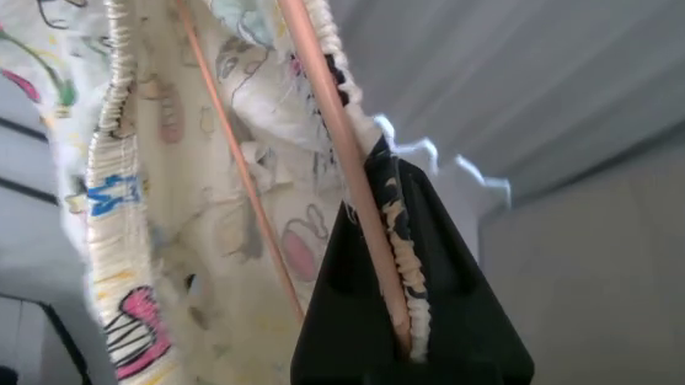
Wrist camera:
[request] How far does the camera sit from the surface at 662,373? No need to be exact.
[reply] The surface at 662,373 sits about 89cm away.
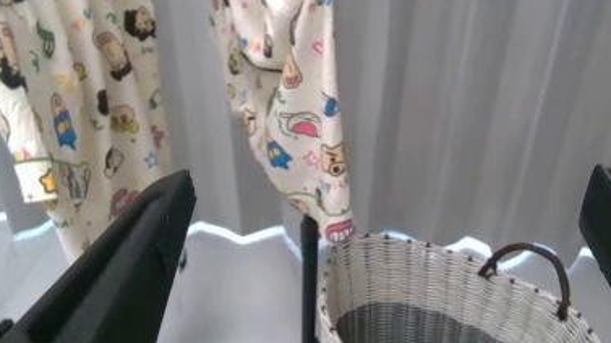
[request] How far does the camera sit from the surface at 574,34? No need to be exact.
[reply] The surface at 574,34 sits about 123cm away.
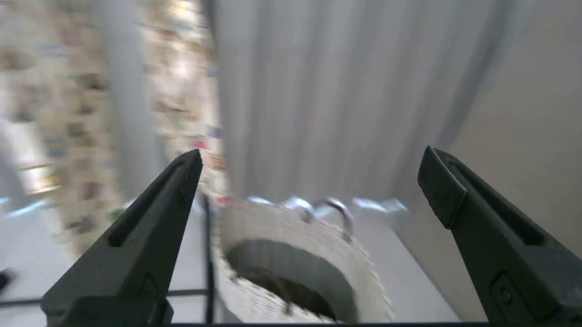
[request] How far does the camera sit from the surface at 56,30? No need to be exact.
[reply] The surface at 56,30 sits about 55cm away.
